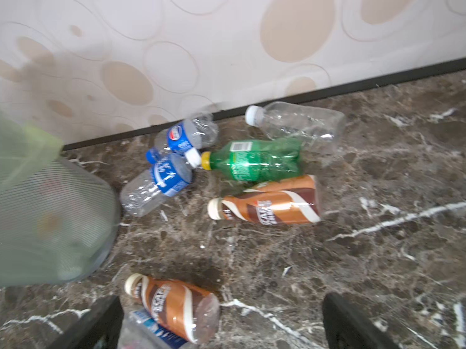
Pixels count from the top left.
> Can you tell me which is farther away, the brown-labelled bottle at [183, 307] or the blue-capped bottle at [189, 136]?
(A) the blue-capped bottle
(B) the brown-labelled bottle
(A)
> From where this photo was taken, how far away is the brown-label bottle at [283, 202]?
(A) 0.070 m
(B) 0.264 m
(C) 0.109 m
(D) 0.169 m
(B)
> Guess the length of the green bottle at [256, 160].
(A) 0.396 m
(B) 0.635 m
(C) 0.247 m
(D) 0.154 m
(D)
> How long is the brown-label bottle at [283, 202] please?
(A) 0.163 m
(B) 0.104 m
(A)
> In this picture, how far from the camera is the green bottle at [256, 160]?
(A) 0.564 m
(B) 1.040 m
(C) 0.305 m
(C)
